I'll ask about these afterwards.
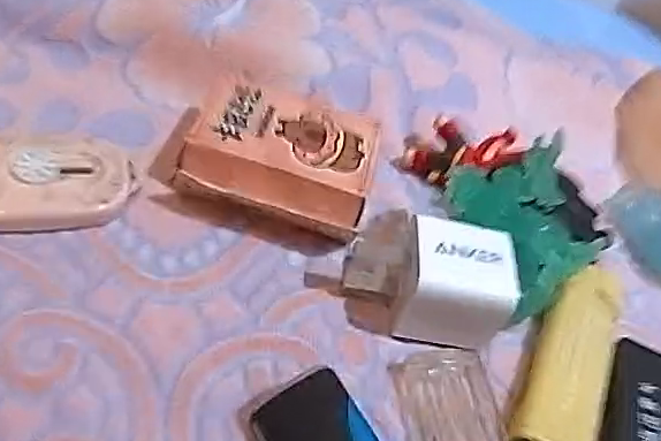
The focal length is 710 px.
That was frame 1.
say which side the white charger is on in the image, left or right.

right

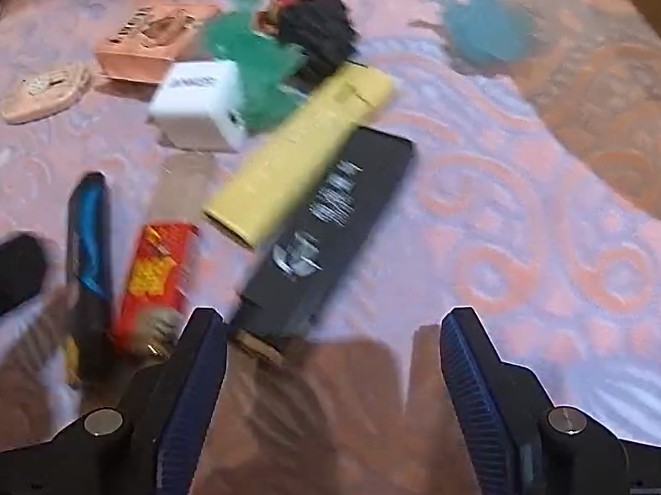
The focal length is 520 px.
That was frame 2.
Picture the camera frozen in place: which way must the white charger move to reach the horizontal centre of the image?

right

